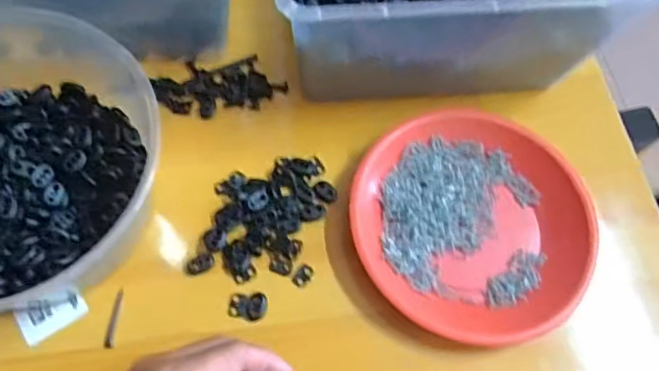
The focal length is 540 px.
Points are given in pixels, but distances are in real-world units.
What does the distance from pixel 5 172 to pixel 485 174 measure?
1.310 ft

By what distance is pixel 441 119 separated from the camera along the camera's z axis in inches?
18.72

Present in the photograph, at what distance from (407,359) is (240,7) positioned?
35.9 cm

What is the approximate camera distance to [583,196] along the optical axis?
0.445 metres

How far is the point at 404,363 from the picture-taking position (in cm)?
41.4

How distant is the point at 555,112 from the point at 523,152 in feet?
0.336

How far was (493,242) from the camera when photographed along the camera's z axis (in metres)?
0.451

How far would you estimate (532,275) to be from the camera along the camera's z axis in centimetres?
43.9

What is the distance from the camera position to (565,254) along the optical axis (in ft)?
1.448

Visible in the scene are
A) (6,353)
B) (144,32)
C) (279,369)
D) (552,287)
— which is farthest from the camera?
(144,32)

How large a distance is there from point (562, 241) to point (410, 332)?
14.5 centimetres

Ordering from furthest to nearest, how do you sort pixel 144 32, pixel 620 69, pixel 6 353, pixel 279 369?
pixel 620 69
pixel 144 32
pixel 6 353
pixel 279 369

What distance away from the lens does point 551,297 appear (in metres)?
0.426

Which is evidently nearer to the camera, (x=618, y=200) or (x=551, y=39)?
(x=551, y=39)

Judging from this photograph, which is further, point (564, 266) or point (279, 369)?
point (564, 266)

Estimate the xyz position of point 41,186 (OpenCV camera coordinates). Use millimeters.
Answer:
(-228, 1, 412)

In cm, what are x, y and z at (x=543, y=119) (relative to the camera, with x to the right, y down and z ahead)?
(21.3, -6.5, 55.1)

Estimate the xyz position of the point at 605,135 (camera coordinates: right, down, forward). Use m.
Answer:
(0.258, -0.046, 0.520)

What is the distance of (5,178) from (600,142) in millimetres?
527

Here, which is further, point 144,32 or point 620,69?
point 620,69

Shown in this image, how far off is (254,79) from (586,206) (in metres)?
0.304

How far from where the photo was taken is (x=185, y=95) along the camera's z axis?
48.3cm

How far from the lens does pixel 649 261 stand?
0.488 meters
